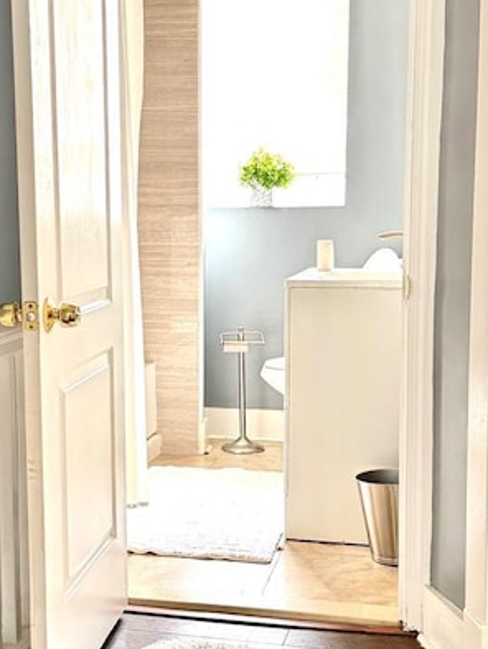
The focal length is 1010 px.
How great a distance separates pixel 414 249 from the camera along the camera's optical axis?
9.04 feet

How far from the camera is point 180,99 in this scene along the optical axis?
4634 millimetres

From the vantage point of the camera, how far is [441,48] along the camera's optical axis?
104 inches

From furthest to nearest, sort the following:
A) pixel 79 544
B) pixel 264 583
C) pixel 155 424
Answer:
pixel 155 424, pixel 264 583, pixel 79 544

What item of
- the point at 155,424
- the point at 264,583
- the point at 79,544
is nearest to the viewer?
the point at 79,544

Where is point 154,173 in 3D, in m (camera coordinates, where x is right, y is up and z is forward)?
(-0.42, 0.70, 4.67)

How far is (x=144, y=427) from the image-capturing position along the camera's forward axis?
4.07m

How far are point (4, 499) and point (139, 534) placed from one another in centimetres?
117

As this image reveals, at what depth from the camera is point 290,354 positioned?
3580mm

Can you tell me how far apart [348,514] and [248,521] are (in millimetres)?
427

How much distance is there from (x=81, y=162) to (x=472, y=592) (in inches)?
55.7

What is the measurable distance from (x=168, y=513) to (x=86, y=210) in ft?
5.86

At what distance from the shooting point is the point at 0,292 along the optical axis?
2.88 metres

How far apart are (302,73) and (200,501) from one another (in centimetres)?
223

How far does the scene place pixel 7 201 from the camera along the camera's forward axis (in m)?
2.86

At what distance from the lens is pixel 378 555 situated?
133 inches

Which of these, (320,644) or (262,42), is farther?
(262,42)

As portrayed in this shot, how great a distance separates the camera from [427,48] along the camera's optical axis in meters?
2.65

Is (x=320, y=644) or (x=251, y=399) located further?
(x=251, y=399)

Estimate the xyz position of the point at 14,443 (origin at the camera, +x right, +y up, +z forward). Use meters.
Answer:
(-0.60, -0.31, 2.60)

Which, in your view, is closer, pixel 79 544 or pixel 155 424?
pixel 79 544

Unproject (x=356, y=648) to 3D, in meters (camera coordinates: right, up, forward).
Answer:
(0.31, -0.88, 2.76)

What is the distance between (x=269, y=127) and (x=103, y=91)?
2551mm
